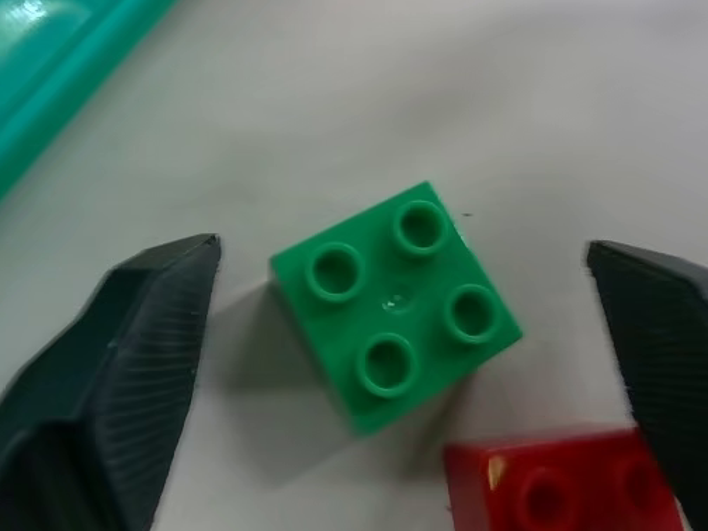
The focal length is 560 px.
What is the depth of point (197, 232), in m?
0.113
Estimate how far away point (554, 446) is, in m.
0.086
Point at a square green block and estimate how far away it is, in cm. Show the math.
Pixel: (398, 311)
Opposite edges: (346, 220), (443, 388)
Size in pixels = sqrt((443 - 346)**2 + (388 - 220)**2) = 194 px
True size ~ 3.3 cm
Depth = focal length * true size / size in pixels = 560 * 3.3 / 194 = 9.5 cm
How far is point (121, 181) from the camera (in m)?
0.112
